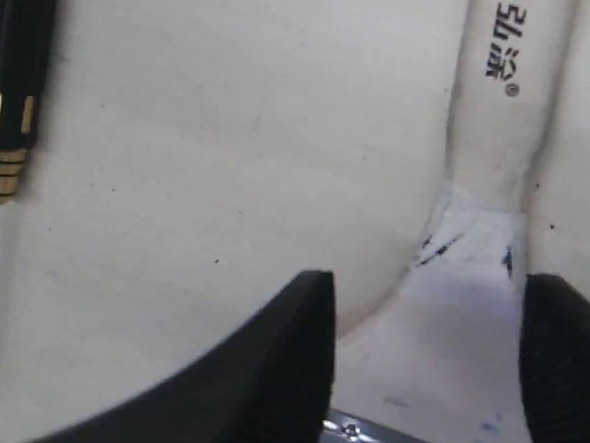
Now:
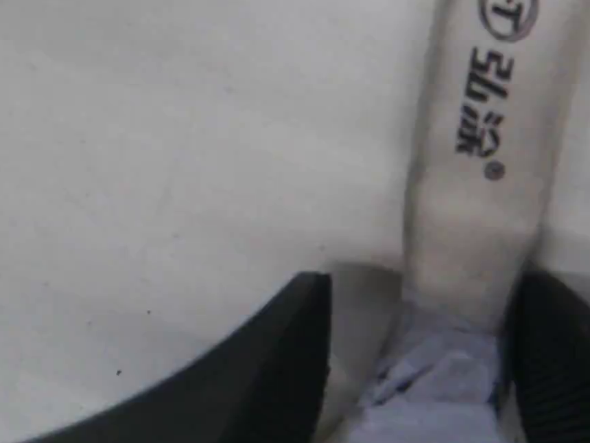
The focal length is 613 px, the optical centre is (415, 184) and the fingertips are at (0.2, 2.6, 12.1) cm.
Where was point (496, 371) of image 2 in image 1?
[509, 239]
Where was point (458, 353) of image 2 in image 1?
[481, 226]
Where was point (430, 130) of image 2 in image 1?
[467, 61]
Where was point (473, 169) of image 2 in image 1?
[497, 88]
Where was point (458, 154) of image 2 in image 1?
[487, 77]
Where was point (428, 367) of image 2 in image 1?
[459, 236]
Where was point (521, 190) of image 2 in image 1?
[530, 103]
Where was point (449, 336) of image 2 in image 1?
[475, 213]
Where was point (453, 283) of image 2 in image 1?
[480, 173]
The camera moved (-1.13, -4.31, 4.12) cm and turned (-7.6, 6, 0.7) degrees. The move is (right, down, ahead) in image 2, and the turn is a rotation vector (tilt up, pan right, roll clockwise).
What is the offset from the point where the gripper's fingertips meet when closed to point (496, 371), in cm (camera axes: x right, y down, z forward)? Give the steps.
In image 1: (509, 239)
Lens distortion: small
Without the rotation = (509, 239) rotated by (7.6, -6, -0.7) degrees = (444, 157)
Disparity in y = 157 - 371 = -214 px
Pixels from centre = 157 - 184 = -27 px
Depth = (focal length · move down - pixels from centre · move ahead) / disparity = (613 · (-4.31) - (-27) · 4.12) / (-214) = (-2642.03 - (-111.24)) / (-214) = -2530.79 / (-214) = 11.8 cm
Right of the camera = (x - centre x) · depth / focal length = (496 - 415) · 11.8 / 613 = 1.6 cm
Down from the camera = (y - centre y) · depth / focal length = (371 - 184) · 11.8 / 613 = 3.6 cm
Offset = (right, down, depth) - fingertips = (1.6, 3.6, 11.8) - (0.2, 2.6, 12.1) = (1.4, 1.0, -0.3) cm
Between the fingers? yes
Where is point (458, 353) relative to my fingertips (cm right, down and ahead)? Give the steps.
In image 1: (481, 226)
Lens distortion: small
Without the rotation = (481, 226) rotated by (7.6, -6, -0.7) degrees = (416, 144)
Disparity in y = 144 - 353 = -209 px
Pixels from centre = 144 - 184 = -40 px
Depth = (focal length · move down - pixels from centre · move ahead) / disparity = (613 · (-4.31) - (-40) · 4.12) / (-209) = (-2642.03 - (-164.8)) / (-209) = -2477.23 / (-209) = 11.9 cm
Right of the camera = (x - centre x) · depth / focal length = (458 - 415) · 11.9 / 613 = 0.8 cm
Down from the camera = (y - centre y) · depth / focal length = (353 - 184) · 11.9 / 613 = 3.3 cm
Offset = (right, down, depth) - fingertips = (0.8, 3.3, 11.9) - (0.2, 2.6, 12.1) = (0.6, 0.7, -0.2) cm
Between the fingers? yes
